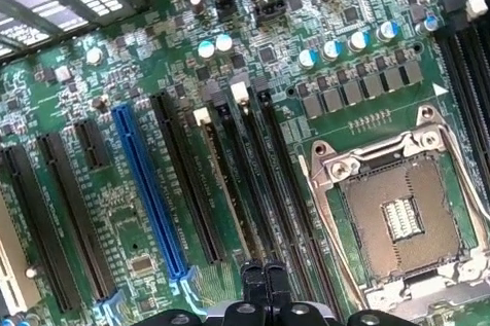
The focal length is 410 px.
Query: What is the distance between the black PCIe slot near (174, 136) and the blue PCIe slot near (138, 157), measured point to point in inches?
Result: 0.8 inches
